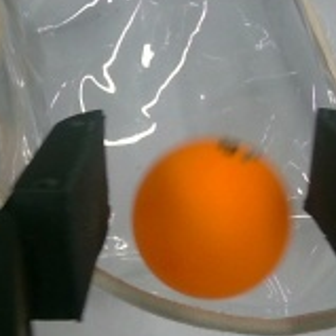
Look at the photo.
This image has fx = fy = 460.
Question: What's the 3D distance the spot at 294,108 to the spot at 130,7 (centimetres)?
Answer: 15.4 cm

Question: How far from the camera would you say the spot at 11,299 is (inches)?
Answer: 2.3 in

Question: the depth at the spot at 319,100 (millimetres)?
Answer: 342 mm

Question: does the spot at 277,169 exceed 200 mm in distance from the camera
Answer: yes

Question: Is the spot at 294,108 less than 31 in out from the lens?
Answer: yes

